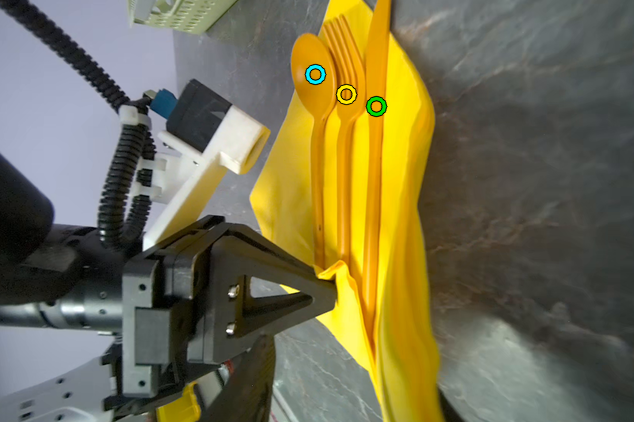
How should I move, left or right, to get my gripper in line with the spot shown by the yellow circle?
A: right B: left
A

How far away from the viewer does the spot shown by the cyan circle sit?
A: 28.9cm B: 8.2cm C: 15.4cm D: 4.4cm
C

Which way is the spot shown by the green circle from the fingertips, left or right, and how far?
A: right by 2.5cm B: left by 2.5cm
A

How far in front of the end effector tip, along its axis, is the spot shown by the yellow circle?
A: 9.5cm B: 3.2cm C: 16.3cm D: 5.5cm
A

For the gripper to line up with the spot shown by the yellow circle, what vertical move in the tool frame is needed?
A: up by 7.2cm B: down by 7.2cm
A

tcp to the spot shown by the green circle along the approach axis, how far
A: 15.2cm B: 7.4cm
B

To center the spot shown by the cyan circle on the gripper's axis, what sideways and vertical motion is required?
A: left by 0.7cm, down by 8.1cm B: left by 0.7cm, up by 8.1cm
B

